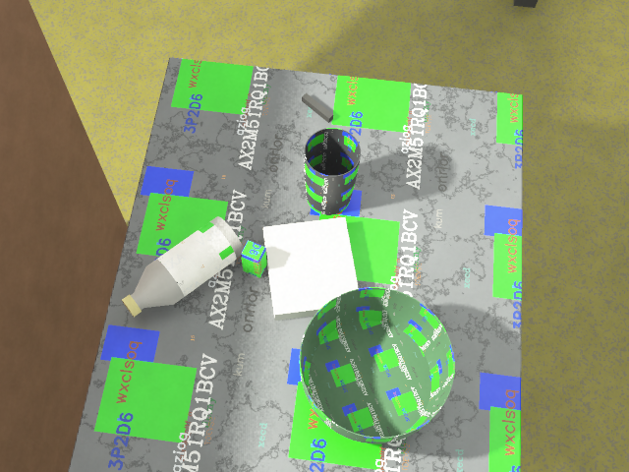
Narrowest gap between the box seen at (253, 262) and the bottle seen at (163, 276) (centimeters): 0.4
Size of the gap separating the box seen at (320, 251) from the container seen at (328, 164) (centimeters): 1.7
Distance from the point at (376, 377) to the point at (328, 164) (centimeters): 33.4
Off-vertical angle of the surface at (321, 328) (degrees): 11
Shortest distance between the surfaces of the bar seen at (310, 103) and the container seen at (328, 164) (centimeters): 9.9
